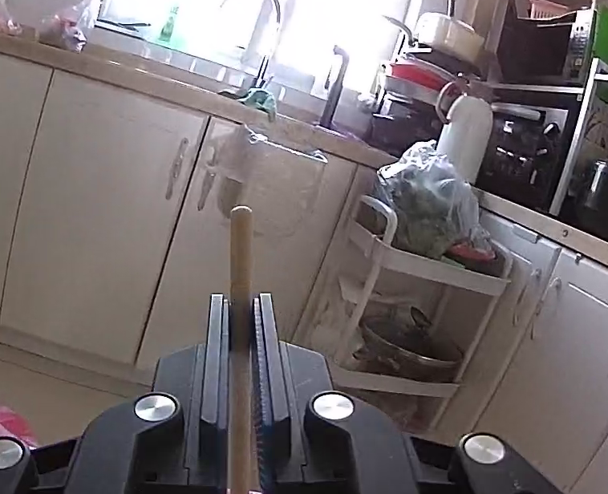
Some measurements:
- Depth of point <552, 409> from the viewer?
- Approximately 871 mm.
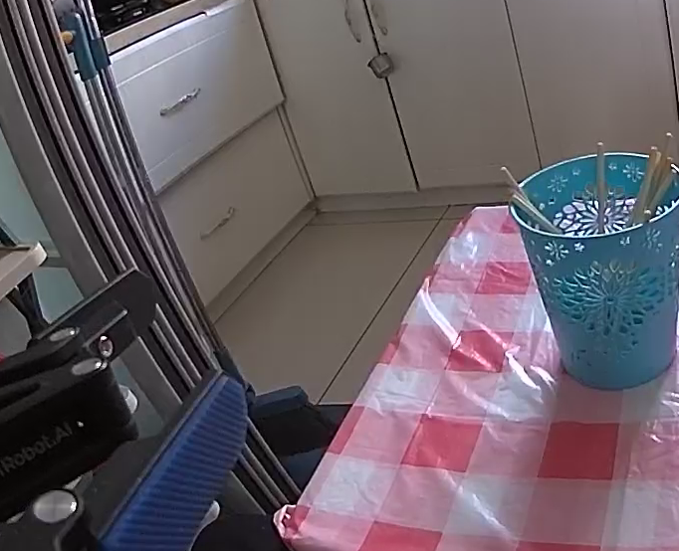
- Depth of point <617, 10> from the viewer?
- Approximately 1151 mm.
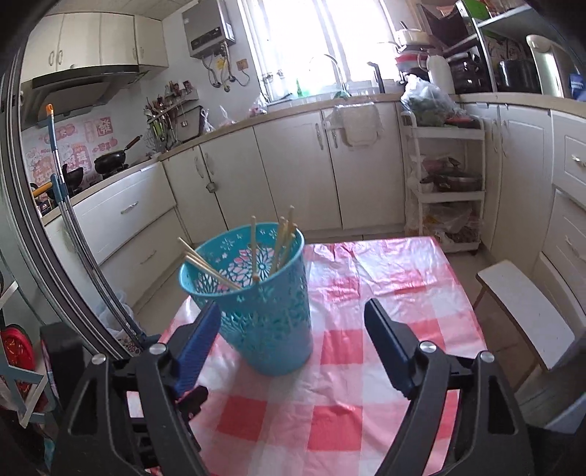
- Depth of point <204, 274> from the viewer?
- Approximately 246 mm.
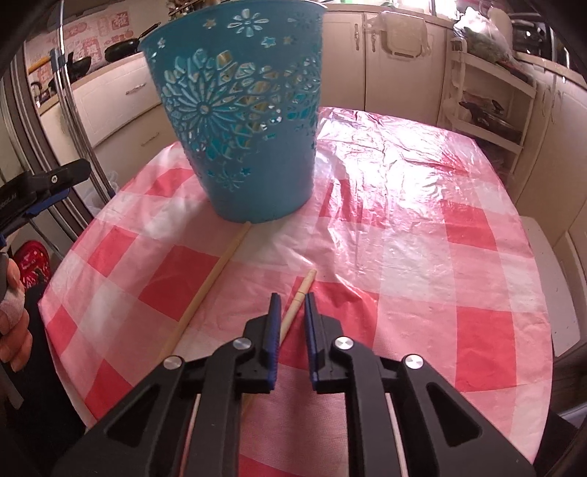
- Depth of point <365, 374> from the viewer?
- Approximately 61 mm.
